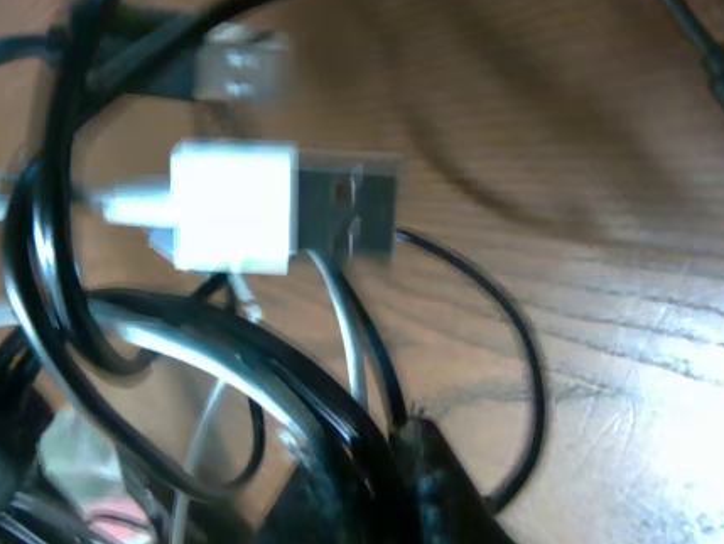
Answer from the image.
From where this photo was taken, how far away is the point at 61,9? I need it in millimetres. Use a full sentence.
In this image, the depth of the point at 61,9 is roughly 453 mm.
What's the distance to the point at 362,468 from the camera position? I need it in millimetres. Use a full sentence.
From where the picture was taken, the point at 362,468 is about 80 mm away.
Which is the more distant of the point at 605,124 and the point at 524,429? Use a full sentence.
Of the point at 605,124 and the point at 524,429, the one with the larger depth is the point at 524,429.
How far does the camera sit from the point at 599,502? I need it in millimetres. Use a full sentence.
The point at 599,502 sits 174 mm from the camera.
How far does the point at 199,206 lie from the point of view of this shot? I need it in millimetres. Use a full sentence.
The camera sees the point at 199,206 at a depth of 95 mm.
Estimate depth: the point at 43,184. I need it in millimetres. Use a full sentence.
Judging by eye, the point at 43,184 is 84 mm from the camera.
